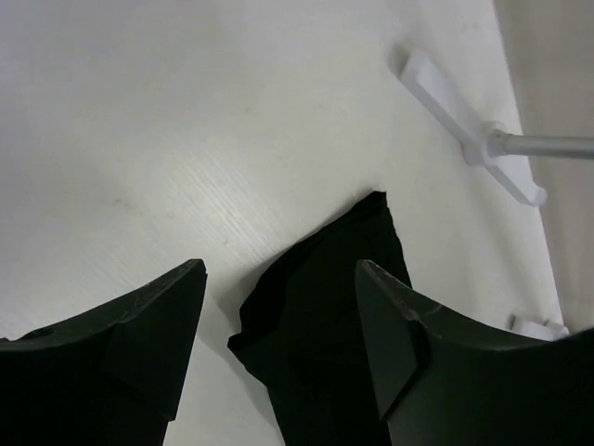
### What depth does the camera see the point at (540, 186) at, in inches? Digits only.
23.9

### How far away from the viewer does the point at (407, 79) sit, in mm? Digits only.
375

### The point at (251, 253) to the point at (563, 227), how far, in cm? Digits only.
62.4

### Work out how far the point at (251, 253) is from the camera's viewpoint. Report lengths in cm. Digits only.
32.0

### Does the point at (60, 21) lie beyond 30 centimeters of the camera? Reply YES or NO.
NO

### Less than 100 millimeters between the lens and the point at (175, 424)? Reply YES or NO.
NO

